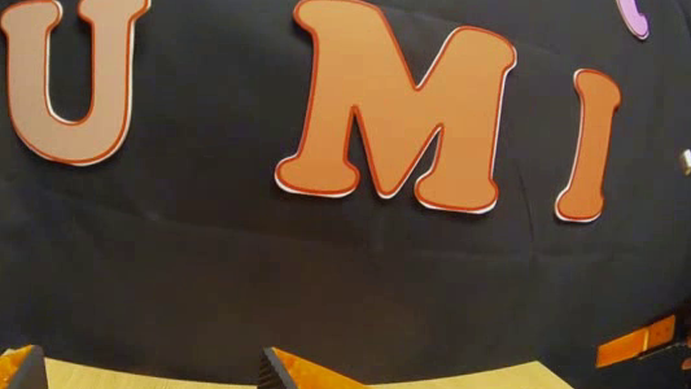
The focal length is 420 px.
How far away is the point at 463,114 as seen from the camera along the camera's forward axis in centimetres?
66.0

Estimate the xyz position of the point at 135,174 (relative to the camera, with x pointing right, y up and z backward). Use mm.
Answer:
(-319, 35, -574)

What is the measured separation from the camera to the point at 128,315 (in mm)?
619

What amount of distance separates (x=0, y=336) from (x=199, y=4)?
31.55 inches

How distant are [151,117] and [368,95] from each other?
33.6cm

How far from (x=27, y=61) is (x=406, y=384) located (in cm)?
97.4

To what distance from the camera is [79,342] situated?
2.004 ft

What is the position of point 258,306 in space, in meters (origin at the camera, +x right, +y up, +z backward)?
(-0.133, -0.211, -0.658)

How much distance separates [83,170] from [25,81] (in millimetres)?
209

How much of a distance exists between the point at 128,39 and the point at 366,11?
0.375 metres

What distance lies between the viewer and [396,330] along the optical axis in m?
0.722

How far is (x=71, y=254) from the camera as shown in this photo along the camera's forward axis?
0.578m

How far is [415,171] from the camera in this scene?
66.0 centimetres

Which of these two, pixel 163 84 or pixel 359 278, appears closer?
pixel 163 84

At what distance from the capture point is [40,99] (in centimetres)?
51.5

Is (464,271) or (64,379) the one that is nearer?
(64,379)

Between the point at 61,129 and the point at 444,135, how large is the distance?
619mm

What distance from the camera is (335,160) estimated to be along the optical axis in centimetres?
62.9

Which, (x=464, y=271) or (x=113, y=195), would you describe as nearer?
(x=113, y=195)

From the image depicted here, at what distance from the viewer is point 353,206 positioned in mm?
650

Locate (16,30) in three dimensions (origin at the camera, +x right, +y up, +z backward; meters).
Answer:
(-0.520, 0.328, -0.480)
